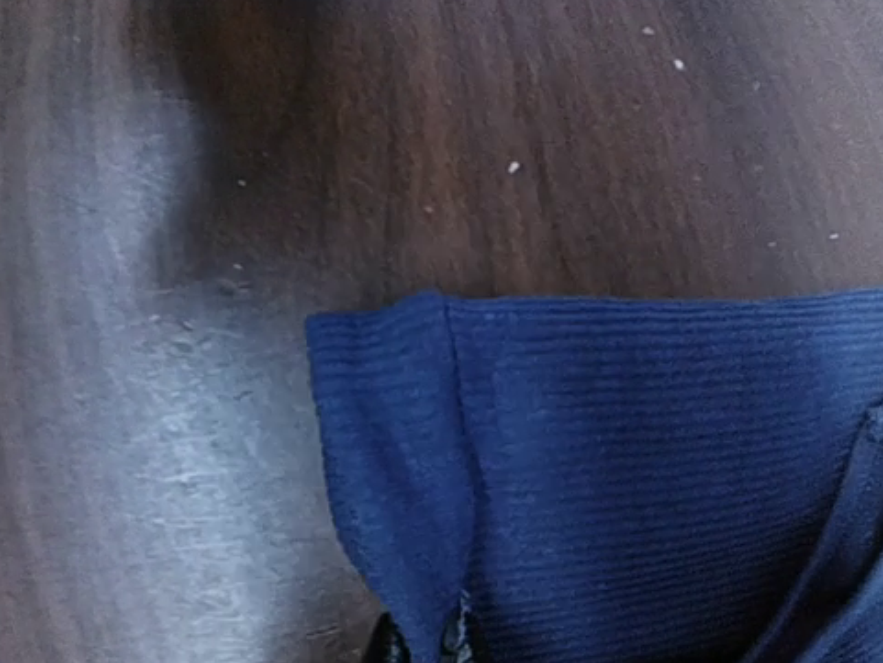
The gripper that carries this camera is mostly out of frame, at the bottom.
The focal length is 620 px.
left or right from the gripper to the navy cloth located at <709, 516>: Right
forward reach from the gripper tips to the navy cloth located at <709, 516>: 12 mm
